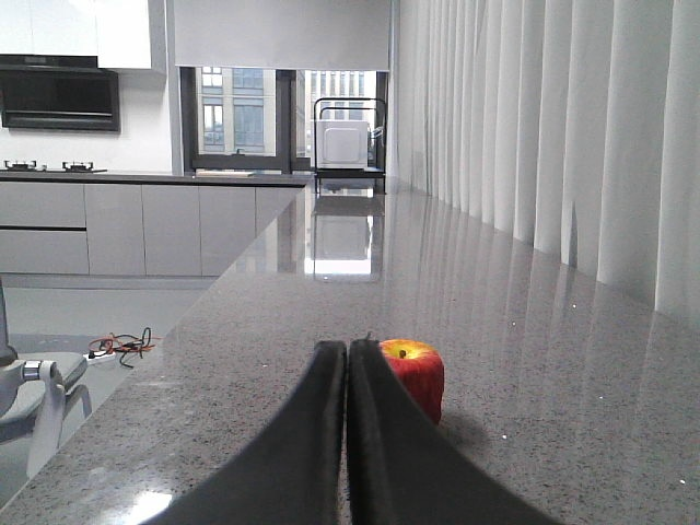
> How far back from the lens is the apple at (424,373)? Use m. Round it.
0.39 metres
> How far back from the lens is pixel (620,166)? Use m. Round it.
0.88 metres
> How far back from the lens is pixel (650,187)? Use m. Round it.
0.84 metres
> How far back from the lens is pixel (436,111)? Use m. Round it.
2.46 metres
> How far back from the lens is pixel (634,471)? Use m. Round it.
0.38 metres
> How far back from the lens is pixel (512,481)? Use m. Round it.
0.37 metres
